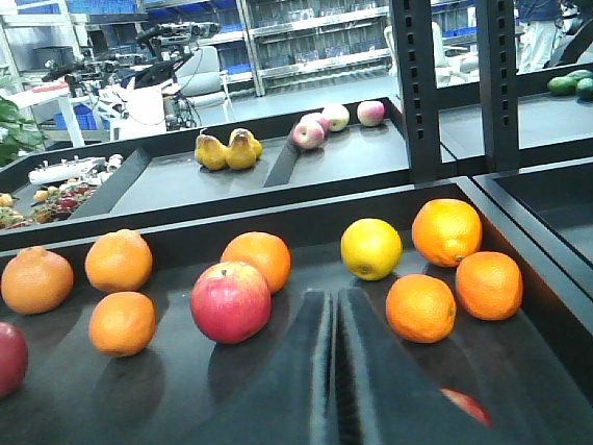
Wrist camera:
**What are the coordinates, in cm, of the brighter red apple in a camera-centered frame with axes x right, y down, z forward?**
(-11.4, 11.9, 59.4)

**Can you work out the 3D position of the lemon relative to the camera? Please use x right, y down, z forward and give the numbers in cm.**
(5.5, 6.0, 68.2)

